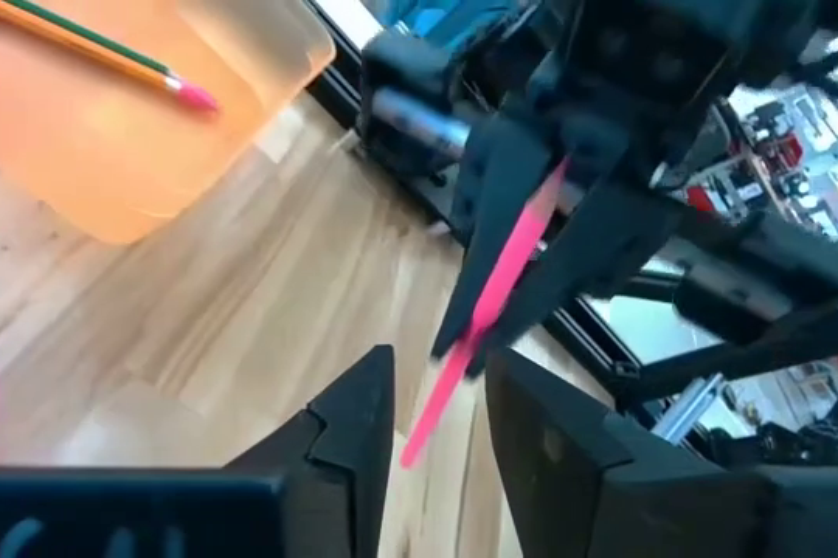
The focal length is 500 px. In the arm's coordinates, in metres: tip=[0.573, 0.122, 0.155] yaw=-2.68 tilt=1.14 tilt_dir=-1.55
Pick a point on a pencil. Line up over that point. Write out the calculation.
Pencil: at (190, 93)
Where the gripper would land: (156, 500)
Offset right in the image ~ -0.048 m, ignoring height (the point only appears right of the landing spot because of the viewpoint)
Offset up in the image ~ 0.222 m
Image right, in the arm's axes = (cos(yaw), sin(yaw)) = (cos(-2.68), sin(-2.68)) = (-0.895, -0.445)
Image up, in the arm's axes = (-sin(yaw), cos(yaw)) = (0.445, -0.895)
Move = offset right * image right + offset up * image up = -0.048 * (-0.895, -0.445) + 0.222 * (0.445, -0.895) = (0.142, -0.177) m
Target = tip + move = (0.573, 0.122) + (0.142, -0.177) = (0.715, -0.055) m
Distance to move = sqrt(0.142**2 + (-0.177)**2) = 0.227 m
Lined up already (within 0.02 m)? 0.227 >= 0.02, so no
